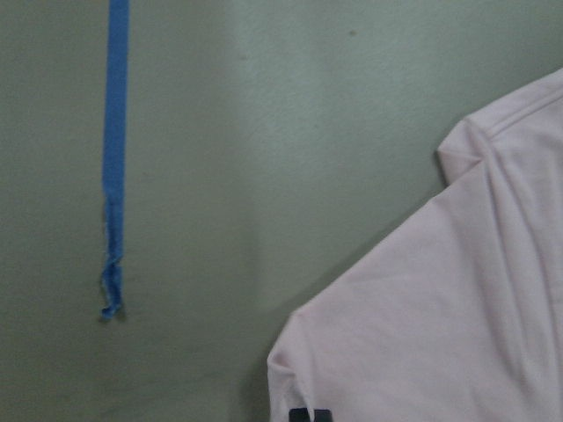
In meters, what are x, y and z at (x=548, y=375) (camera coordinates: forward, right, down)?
(0.209, 0.137, 0.084)

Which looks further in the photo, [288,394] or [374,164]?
[374,164]

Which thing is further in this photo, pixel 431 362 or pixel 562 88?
pixel 562 88

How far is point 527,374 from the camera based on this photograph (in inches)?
8.18

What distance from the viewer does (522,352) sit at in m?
0.21

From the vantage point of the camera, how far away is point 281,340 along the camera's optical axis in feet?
0.62

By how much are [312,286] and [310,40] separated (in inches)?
5.41

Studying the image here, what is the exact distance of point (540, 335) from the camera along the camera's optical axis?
8.40 inches

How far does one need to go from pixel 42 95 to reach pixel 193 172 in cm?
8.5

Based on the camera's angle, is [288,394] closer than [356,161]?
Yes

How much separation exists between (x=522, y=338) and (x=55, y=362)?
0.745 ft

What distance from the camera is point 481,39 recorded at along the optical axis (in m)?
0.25

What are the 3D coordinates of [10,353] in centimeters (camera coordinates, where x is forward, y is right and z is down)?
(17.9, -11.9, 6.2)

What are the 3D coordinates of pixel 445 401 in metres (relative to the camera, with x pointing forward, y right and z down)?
(0.200, 0.080, 0.092)

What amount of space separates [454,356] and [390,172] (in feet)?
0.33

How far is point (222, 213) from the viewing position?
0.672ft

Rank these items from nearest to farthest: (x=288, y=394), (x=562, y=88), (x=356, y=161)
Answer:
(x=288, y=394) → (x=356, y=161) → (x=562, y=88)

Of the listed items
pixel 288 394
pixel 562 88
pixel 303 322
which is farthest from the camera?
pixel 562 88

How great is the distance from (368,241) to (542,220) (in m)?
0.10

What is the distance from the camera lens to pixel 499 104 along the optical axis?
24.1 centimetres

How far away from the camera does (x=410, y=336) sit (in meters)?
0.20

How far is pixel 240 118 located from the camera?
0.22 metres

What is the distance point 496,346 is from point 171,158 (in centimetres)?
19.2
